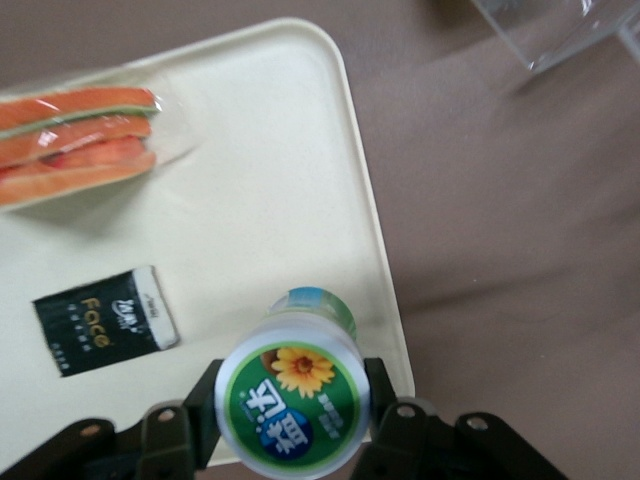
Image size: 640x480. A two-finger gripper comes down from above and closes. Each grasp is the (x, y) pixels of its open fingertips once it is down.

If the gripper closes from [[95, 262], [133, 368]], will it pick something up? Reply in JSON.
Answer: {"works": true}

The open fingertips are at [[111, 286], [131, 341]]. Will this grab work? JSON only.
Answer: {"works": false, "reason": "too_narrow"}

